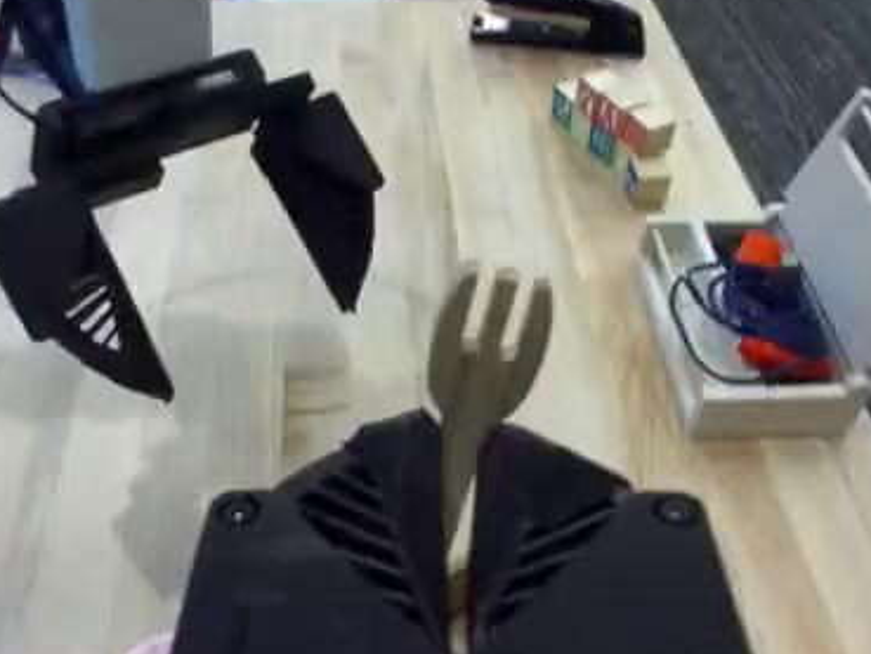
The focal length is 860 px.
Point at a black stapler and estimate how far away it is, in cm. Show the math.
Location: (541, 15)
Edge pixels: (487, 2), (638, 15)
Span in pixels = √((638 - 487)² + (15 - 2)²) = 152 px
True span ≈ 15.6 cm
Distance from the camera = focal length × true span / span in pixels = 860 × 15.6 / 152 = 88.3 cm
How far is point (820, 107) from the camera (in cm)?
249.9
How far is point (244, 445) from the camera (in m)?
0.565
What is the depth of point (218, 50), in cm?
88.0
